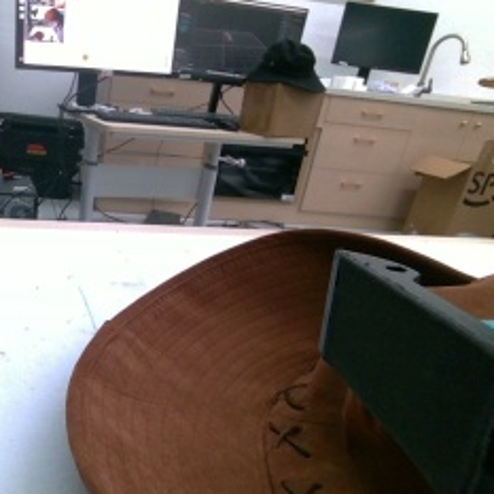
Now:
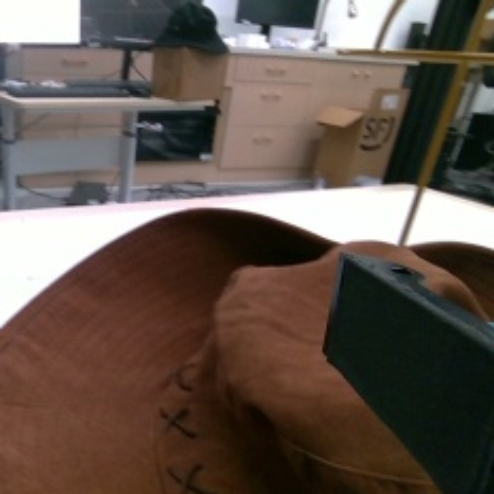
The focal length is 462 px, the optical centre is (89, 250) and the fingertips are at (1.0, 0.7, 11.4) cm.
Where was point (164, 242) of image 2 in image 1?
[273, 260]
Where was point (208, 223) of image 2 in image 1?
[321, 245]
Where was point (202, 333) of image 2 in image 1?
[309, 356]
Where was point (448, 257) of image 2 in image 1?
out of view
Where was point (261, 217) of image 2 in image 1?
[384, 242]
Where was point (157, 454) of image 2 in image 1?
[269, 467]
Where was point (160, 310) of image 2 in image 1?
[264, 328]
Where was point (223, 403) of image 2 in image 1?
[341, 426]
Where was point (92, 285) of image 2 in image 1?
[196, 293]
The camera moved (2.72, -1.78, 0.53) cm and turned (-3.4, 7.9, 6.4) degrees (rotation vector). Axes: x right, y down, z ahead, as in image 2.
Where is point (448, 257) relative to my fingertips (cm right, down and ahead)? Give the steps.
Match in image 1: out of view, so can't triangulate
Depth ≈ 27.6 cm
Right of the camera ≈ 21.7 cm
Down from the camera ≈ 0.4 cm
From the fingertips = (right, down, depth) - fingertips = (21.7, 0.4, 27.6) - (1.0, 0.7, 11.4) = (20.7, -0.3, 16.2) cm
If I closed now, would that point be between the fingertips? no
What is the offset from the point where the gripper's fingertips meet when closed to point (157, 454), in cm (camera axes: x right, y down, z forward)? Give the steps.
Match in image 1: (269, 467)
Lens distortion: small
Corrected for the turn = (269, 467) rotated by (3.4, -7.9, -6.4) degrees = (215, 409)
Disparity in x = 215 - 157 = 58 px
Pixels from centre = 215 - 89 = 126 px
Depth = (focal length · move right - pixels from centre · move ahead) / disparity = (462 · 2.72 - 126 · 0.53) / 58 = (1256.64 - 66.78) / 58 = 1189.86 / 58 = 20.5 cm
Right of the camera = (x - centre x) · depth / focal length = (157 - 89) · 20.5 / 462 = 3.0 cm
Down from the camera = (y - centre y) · depth / focal length = (454 - 250) · 20.5 / 462 = 9.1 cm
From the fingertips = (right, down, depth) - fingertips = (3.0, 9.1, 20.5) - (1.0, 0.7, 11.4) = (2.0, 8.4, 9.1) cm
If I closed now, would that point be between the fingertips? no
